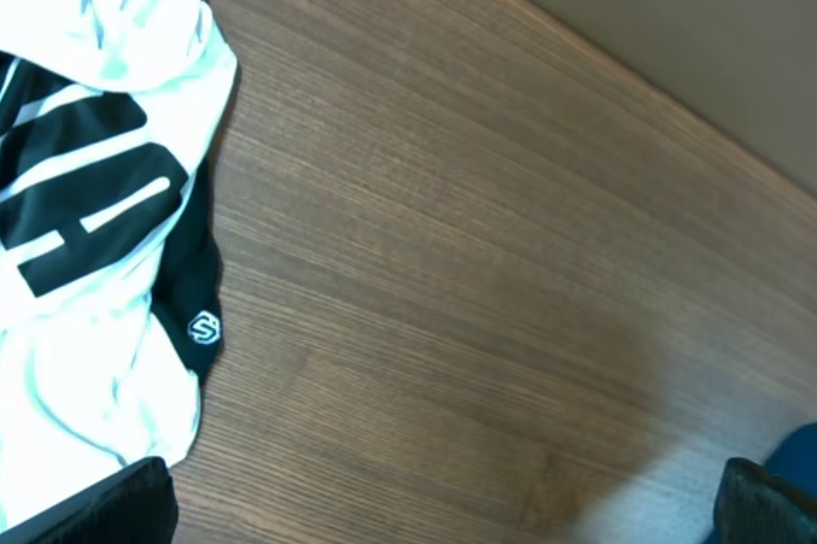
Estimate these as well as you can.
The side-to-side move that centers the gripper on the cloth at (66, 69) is 7 in to the left.
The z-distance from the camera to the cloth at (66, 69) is 10 in.
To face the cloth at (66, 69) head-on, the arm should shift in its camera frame up.
